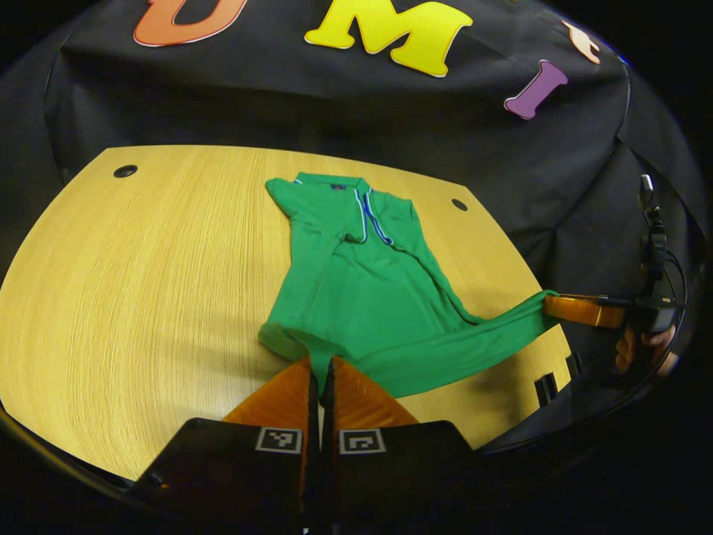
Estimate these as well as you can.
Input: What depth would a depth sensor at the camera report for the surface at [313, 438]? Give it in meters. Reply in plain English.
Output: The camera is 0.066 metres from the surface at [313, 438].
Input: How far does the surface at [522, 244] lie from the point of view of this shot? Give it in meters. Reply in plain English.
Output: Its depth is about 0.824 metres.
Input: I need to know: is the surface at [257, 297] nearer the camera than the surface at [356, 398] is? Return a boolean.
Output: false
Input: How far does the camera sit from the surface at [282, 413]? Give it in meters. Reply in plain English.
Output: Looks like 0.078 metres.
